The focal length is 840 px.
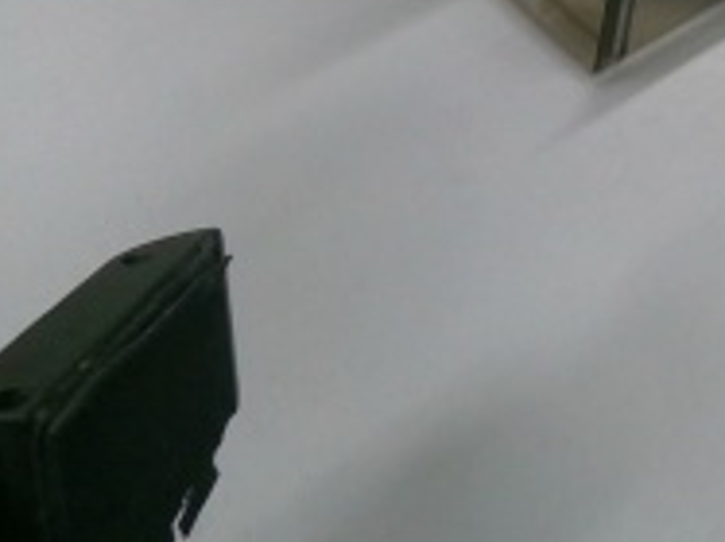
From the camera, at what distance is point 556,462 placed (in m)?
0.138

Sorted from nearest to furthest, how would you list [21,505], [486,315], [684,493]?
[21,505], [684,493], [486,315]

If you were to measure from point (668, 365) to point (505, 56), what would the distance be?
3.14 inches

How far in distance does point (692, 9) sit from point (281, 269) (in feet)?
0.346

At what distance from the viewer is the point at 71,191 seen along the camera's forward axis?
0.177 metres

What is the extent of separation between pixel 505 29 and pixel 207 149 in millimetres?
71

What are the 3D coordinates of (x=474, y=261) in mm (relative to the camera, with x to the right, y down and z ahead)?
(22, -2, 159)

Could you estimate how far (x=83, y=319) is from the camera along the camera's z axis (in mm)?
78

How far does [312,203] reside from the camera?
0.169m

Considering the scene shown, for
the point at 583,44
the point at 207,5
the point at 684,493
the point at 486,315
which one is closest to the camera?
the point at 684,493

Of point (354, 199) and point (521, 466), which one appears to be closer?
point (521, 466)

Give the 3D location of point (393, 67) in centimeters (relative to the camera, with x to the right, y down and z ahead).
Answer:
(0.7, -4.5, 18.5)

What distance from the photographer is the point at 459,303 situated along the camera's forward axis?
0.507ft

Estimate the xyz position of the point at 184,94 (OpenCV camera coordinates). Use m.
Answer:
(-0.038, -0.038, 0.188)

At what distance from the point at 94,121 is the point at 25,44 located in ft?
0.103

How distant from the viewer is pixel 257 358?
154 millimetres

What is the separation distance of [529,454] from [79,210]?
9.9 cm

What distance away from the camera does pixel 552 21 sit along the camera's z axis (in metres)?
0.183

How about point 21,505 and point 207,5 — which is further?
point 207,5

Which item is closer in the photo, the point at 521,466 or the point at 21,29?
the point at 521,466

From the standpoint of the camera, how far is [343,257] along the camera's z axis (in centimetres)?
16.2

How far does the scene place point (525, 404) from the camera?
0.143 metres

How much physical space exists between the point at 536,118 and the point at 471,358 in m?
0.057
